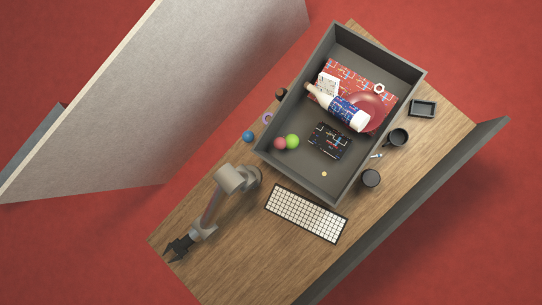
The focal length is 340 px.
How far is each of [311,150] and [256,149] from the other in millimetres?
269

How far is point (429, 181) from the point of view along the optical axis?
1.288m

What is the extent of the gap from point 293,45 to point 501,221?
1643 mm

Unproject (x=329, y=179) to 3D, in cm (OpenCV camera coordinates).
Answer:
(26.0, 11.9, 151.4)

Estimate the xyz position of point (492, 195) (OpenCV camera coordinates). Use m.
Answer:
(1.285, 0.251, 1.994)

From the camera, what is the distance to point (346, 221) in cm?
148.4

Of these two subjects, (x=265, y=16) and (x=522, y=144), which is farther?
(x=522, y=144)

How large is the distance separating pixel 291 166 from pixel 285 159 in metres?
0.041

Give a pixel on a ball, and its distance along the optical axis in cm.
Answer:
(279, 143), 145.3 cm

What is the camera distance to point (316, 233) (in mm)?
1509

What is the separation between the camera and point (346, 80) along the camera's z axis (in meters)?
1.423

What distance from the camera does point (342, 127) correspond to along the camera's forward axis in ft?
4.947

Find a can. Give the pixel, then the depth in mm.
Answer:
(370, 178), 1376 mm

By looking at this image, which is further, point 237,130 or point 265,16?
point 237,130

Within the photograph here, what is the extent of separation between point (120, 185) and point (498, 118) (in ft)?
5.841

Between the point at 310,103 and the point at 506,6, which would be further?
the point at 506,6

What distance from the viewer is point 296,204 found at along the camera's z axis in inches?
60.15

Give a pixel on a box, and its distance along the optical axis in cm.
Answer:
(329, 140), 144.4 cm

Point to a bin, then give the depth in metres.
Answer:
[422, 108], 1.442 metres

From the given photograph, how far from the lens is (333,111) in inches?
53.15

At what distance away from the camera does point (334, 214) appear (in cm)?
149.5
